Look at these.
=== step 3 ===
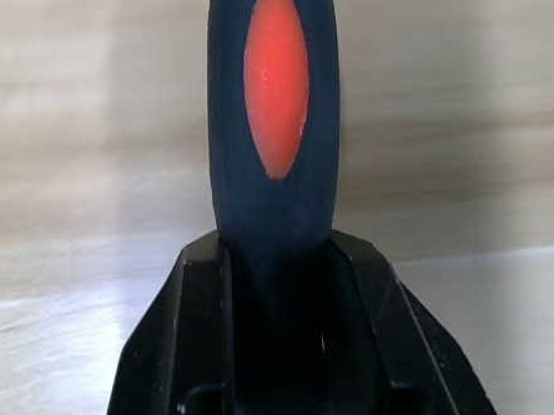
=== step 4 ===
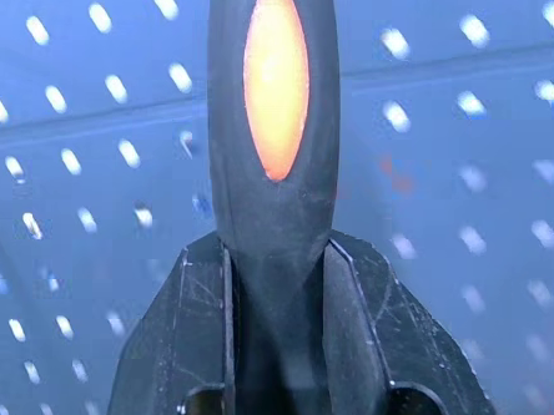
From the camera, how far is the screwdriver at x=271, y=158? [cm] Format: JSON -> {"answer_cm": 8.0}
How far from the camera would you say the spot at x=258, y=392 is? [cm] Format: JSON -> {"answer_cm": 8.5}
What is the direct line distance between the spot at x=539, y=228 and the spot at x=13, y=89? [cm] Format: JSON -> {"answer_cm": 19.9}
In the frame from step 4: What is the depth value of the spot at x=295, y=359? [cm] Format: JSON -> {"answer_cm": 8.6}
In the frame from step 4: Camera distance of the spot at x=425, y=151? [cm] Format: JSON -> {"answer_cm": 17.8}
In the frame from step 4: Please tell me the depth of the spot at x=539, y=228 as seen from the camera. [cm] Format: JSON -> {"answer_cm": 18.5}
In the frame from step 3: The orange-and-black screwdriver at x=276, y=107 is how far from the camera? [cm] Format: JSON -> {"answer_cm": 8.4}
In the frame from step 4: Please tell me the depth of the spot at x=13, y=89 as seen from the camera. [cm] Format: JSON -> {"answer_cm": 17.4}
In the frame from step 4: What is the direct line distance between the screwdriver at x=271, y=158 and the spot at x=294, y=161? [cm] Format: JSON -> {"answer_cm": 0.4}
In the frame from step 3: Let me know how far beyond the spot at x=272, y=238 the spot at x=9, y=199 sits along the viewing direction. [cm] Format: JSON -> {"answer_cm": 3.5}
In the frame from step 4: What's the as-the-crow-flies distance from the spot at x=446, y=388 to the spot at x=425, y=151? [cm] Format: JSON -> {"answer_cm": 12.7}
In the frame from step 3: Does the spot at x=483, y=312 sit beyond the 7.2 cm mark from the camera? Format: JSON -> {"answer": true}
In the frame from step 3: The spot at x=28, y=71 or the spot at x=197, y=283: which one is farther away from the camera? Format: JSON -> {"answer": "spot at x=28, y=71"}
